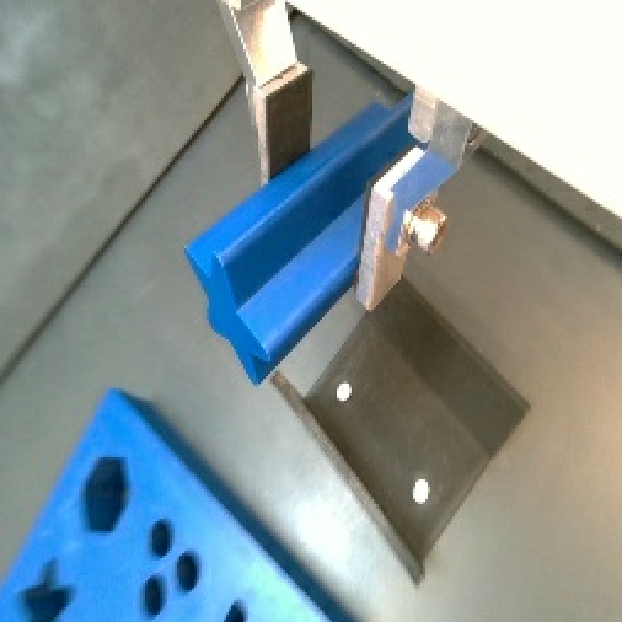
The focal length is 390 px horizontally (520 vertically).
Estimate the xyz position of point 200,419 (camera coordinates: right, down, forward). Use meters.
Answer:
(-0.096, 0.070, 0.330)

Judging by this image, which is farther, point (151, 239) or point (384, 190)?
point (151, 239)

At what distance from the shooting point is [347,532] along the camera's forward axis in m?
0.278

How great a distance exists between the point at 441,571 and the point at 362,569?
0.173 ft

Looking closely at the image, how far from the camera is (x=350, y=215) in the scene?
14.4 cm

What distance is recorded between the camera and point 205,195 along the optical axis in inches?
15.60

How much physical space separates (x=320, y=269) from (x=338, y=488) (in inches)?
7.59

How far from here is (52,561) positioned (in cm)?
27.5

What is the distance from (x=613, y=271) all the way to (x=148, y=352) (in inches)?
15.20

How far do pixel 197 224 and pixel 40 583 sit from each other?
25.7cm

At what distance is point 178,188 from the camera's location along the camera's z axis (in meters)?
0.408

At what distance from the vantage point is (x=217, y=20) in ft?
1.314

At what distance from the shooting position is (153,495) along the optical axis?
26.8cm

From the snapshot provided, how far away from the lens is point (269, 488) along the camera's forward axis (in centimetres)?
30.0

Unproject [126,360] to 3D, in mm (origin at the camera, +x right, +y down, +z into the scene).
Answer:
(-178, 36, 365)

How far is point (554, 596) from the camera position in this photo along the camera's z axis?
240 mm

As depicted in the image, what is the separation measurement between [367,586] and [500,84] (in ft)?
0.865

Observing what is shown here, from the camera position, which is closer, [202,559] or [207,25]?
[202,559]

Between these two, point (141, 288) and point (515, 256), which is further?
point (141, 288)

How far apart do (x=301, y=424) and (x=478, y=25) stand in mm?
266

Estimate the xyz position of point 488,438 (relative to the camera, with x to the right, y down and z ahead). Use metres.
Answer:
(0.120, 0.065, 0.261)

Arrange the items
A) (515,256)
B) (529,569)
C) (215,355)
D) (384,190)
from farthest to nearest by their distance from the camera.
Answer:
(215,355) > (515,256) > (529,569) > (384,190)

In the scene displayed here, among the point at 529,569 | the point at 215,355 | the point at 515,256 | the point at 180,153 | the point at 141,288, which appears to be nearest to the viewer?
the point at 529,569
